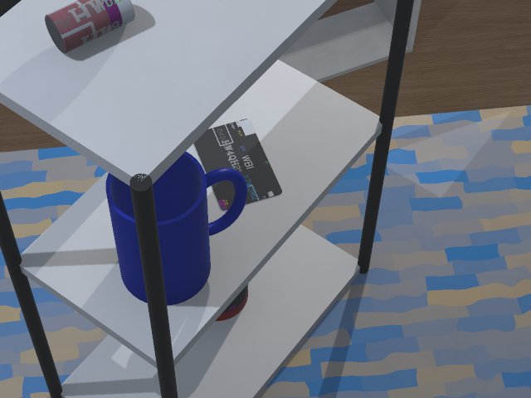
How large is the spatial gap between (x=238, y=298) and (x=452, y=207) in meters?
0.28

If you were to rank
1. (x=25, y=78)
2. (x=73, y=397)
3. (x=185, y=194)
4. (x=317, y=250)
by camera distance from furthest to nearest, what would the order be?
(x=317, y=250) > (x=73, y=397) > (x=185, y=194) > (x=25, y=78)

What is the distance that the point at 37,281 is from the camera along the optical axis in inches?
34.57

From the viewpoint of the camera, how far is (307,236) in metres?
1.18

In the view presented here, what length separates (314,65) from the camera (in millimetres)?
2464

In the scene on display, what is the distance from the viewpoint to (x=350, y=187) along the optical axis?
1.23 m

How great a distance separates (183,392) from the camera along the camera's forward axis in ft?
3.52

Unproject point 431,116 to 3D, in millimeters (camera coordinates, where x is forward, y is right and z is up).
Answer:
(1295, 194, 97)

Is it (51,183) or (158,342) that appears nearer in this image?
(158,342)

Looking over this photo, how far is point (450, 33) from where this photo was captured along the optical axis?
8.345 ft

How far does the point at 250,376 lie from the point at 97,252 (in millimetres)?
266

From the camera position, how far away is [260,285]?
114.5 centimetres

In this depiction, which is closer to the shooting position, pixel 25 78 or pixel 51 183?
pixel 25 78

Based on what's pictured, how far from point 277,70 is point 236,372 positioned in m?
0.30

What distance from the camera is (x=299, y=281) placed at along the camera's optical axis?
1.15 meters

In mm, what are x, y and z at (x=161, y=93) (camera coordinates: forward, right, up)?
(675, -64, 65)

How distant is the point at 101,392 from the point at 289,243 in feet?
0.83
